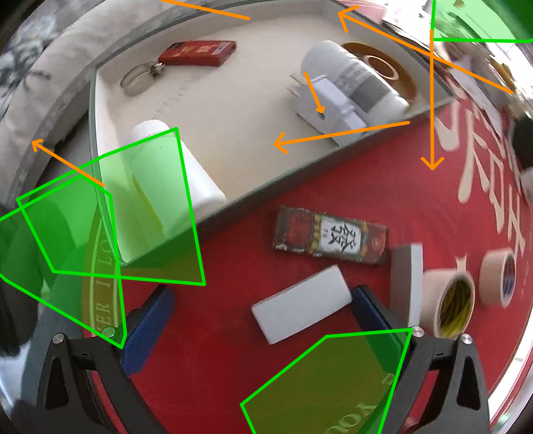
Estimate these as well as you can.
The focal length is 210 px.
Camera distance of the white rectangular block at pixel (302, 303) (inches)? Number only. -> 3.8
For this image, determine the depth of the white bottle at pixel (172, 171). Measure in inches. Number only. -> 3.3
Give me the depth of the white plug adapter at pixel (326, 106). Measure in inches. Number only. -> 4.0
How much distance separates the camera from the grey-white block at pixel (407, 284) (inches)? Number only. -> 3.7
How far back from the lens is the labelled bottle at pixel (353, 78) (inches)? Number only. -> 3.8
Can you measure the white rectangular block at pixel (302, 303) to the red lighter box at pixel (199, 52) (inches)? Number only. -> 7.9
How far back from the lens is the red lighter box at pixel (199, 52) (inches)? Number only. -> 5.2
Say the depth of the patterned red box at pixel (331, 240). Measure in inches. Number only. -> 4.1
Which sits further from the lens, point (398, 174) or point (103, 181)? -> point (398, 174)
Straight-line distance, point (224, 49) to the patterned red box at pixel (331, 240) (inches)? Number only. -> 6.7
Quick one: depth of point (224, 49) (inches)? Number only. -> 5.3
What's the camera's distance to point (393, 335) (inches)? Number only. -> 2.5
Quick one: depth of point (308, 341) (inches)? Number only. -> 4.0
